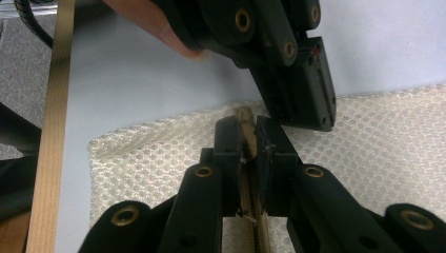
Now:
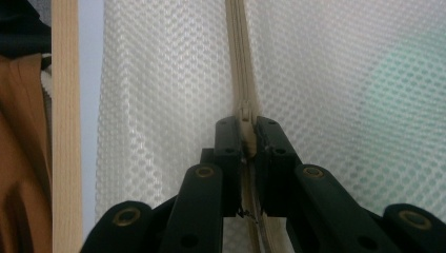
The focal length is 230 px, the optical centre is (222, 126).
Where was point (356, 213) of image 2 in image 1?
on the gripper
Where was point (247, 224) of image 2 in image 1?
moved
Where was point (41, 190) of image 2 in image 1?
out of view
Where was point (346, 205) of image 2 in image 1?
on the gripper
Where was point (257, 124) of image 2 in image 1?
on the gripper
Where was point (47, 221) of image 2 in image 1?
out of view
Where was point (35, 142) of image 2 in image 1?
out of view
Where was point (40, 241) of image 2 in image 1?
out of view
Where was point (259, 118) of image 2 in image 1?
on the gripper
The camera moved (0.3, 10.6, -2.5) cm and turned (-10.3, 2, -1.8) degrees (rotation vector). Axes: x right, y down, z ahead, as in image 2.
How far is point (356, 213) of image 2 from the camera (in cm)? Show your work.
Same point in image 1: it moves with the camera, so can't triangulate
Estimated depth ~ 5.4 cm
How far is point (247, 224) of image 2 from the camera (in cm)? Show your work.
Same point in image 1: it moved, so can't triangulate
Estimated depth ~ 9.0 cm
